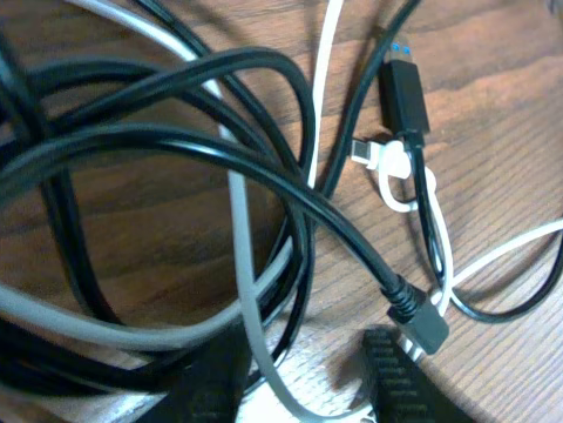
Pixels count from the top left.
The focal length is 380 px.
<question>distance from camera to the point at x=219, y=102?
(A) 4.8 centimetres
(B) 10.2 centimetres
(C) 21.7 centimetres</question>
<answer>B</answer>
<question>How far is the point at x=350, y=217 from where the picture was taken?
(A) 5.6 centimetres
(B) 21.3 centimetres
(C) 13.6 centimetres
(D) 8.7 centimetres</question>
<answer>C</answer>
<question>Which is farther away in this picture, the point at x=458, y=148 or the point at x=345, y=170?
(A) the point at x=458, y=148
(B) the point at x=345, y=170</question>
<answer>A</answer>
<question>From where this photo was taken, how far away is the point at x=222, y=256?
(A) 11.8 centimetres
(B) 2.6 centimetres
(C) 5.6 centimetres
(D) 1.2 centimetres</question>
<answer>A</answer>
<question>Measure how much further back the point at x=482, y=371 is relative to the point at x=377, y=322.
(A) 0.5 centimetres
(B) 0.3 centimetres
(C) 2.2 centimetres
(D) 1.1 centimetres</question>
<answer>C</answer>
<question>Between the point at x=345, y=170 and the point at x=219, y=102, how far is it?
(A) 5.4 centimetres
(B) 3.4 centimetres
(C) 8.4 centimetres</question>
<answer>A</answer>
